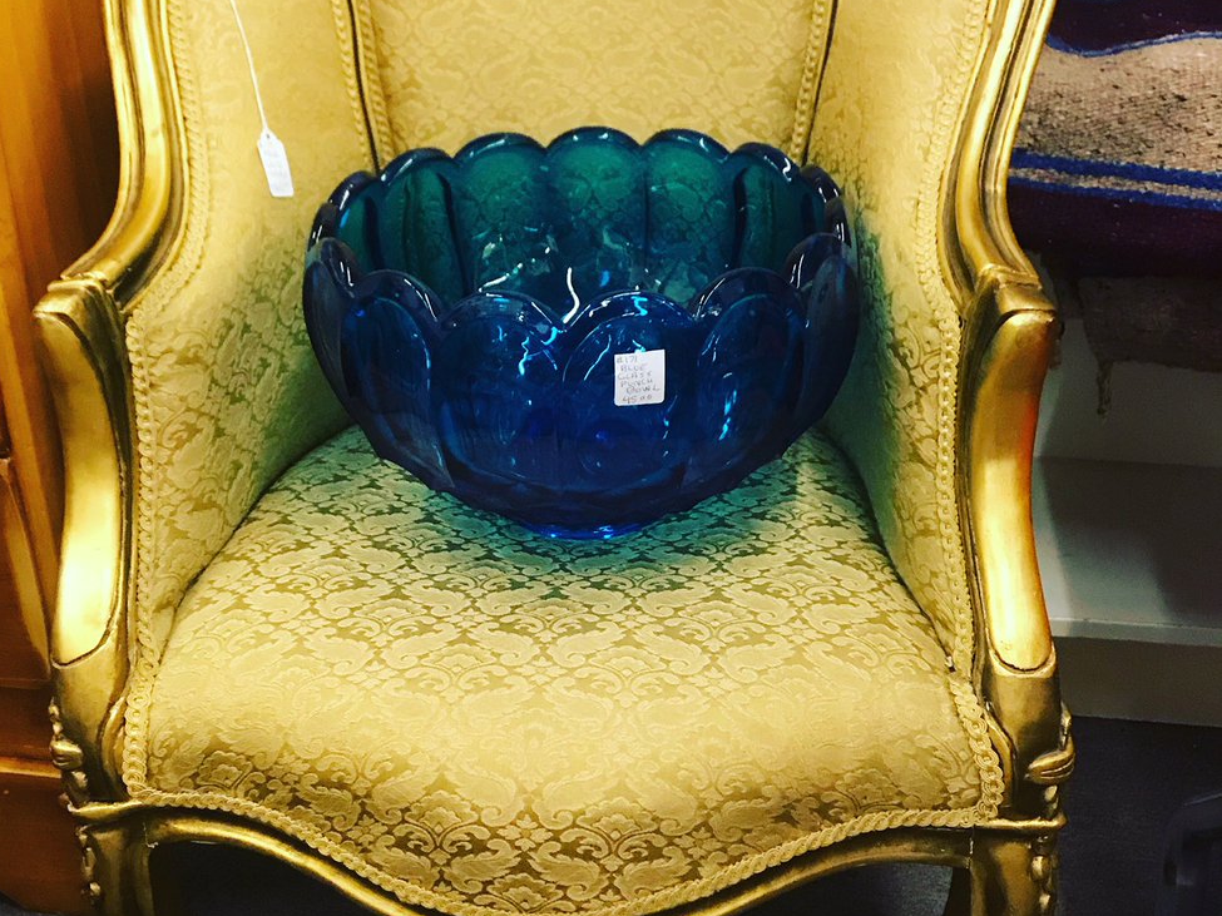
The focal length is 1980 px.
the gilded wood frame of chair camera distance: 1.2 m.
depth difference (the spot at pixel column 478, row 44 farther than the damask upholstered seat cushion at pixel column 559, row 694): 0.4 m.
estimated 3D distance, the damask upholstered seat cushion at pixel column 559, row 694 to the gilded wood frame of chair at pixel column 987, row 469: 0.3 m.
